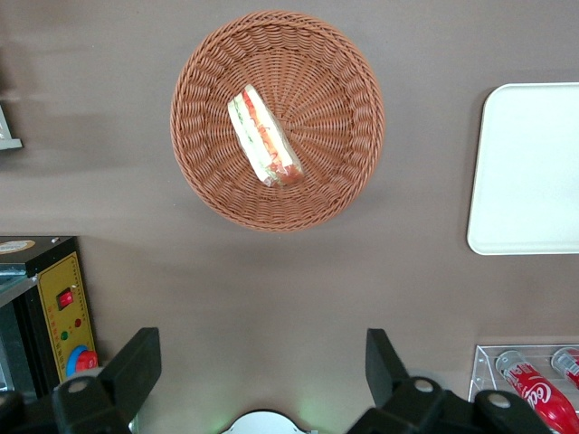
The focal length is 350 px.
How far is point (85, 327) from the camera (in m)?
0.605
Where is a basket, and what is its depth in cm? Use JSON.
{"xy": [308, 72], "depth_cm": 50.0}
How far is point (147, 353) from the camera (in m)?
0.137
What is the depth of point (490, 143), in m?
0.533
